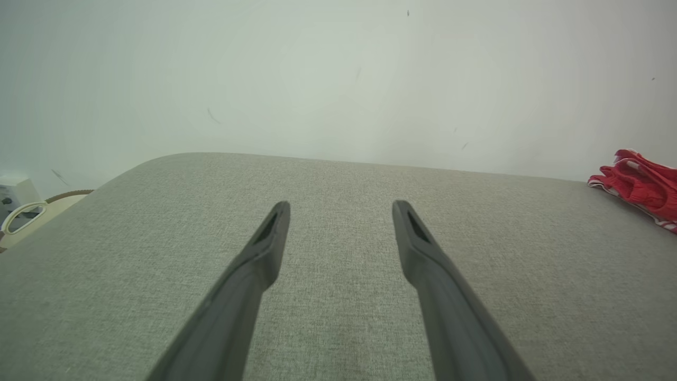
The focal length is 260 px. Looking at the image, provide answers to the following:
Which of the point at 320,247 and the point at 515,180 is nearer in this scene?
the point at 320,247

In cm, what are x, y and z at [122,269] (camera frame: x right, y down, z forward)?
(-16.6, 6.7, 19.3)

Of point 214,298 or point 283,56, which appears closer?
point 214,298

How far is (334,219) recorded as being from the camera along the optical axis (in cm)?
25.5

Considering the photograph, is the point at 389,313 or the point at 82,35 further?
the point at 82,35

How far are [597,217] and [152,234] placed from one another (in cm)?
49.0

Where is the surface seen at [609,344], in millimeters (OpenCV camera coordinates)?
(187, 111, 160)

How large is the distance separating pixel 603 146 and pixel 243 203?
0.750 meters

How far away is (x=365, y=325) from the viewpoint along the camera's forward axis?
165 millimetres

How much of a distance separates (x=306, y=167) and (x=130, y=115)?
0.441 m

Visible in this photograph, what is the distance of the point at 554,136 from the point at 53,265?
794mm

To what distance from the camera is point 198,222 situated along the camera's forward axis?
243 mm

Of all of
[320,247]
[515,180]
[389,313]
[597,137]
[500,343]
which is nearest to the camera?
[500,343]

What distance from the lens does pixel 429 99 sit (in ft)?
1.652

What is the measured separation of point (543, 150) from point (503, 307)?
0.521 metres

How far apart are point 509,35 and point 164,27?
628mm

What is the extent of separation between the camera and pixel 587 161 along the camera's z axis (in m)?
0.555

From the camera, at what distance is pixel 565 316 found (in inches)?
6.97

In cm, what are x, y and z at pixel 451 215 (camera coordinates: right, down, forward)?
(12.4, 3.4, 27.4)

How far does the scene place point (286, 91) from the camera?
501 millimetres

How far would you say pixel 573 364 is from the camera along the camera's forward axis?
0.491 feet

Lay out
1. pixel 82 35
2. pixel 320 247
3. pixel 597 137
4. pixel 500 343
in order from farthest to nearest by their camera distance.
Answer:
pixel 597 137 > pixel 82 35 > pixel 320 247 > pixel 500 343

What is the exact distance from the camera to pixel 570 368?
0.148 meters
